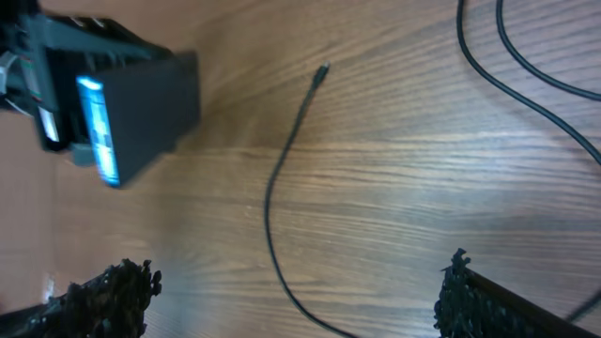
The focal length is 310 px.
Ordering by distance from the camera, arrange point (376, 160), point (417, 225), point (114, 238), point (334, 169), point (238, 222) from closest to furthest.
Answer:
point (417, 225), point (376, 160), point (334, 169), point (238, 222), point (114, 238)

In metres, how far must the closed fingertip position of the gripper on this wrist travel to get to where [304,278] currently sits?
0.297

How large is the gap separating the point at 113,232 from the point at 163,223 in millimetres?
183

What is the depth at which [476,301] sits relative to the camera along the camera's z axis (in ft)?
0.255

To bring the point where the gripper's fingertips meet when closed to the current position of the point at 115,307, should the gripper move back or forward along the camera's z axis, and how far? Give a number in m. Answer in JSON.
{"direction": "back", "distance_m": 0.018}

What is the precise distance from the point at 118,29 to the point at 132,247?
0.468 meters

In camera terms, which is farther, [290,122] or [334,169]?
[290,122]

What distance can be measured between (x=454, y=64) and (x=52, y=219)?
3.273 ft

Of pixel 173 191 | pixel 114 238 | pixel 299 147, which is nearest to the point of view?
pixel 299 147

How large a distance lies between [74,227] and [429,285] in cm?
80.9

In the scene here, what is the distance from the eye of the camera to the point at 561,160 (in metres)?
0.245

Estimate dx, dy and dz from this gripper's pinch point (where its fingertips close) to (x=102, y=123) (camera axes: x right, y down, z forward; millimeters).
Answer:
(-113, -60, 80)

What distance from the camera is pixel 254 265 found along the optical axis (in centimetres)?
41.9

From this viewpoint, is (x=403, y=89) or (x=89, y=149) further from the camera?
(x=403, y=89)

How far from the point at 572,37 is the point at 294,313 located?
0.391 metres

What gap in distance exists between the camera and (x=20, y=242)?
0.756 m

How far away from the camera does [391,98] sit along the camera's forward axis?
323 millimetres

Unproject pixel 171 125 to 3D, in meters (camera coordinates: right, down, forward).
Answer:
(-0.105, -0.035, 0.252)

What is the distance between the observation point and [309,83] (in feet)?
1.246

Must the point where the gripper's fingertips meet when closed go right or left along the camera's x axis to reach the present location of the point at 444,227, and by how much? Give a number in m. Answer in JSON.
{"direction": "right", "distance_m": 0.141}

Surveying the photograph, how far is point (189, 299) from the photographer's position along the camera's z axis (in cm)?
49.3

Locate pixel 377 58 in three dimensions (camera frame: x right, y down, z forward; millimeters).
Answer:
(87, -119, 333)

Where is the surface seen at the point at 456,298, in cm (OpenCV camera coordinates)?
(4.6, 3.8, 8.7)

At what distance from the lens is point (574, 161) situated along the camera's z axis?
0.240 meters

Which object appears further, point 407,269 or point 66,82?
point 407,269

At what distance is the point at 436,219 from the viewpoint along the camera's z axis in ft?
0.967

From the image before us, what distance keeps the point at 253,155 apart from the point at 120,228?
38.3 cm
